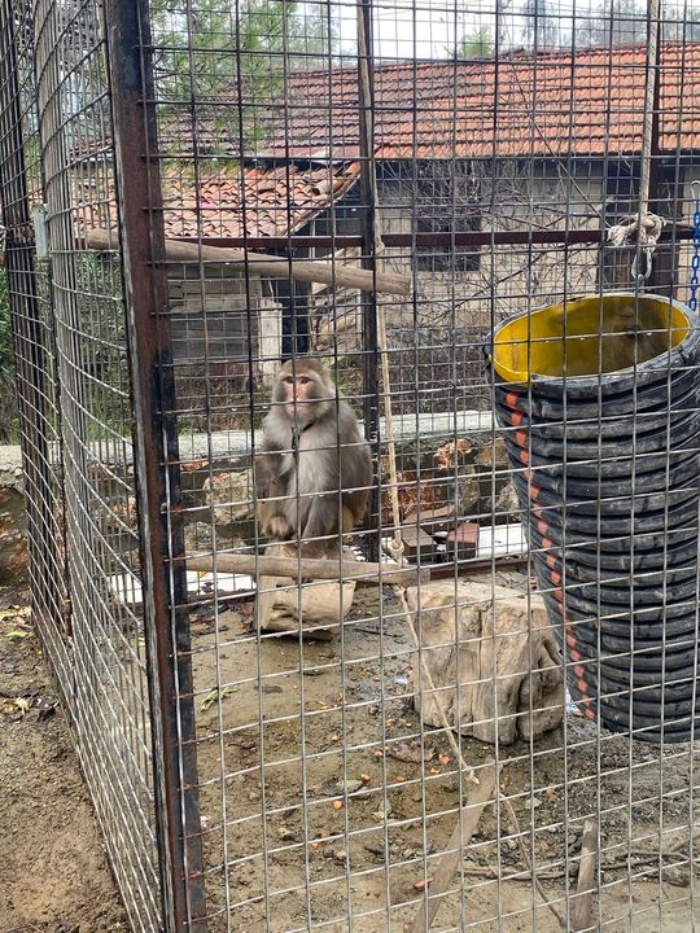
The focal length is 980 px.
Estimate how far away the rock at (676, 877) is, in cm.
330.7
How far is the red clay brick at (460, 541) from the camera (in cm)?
582.6
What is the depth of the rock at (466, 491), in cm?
671.1
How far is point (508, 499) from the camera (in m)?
6.750
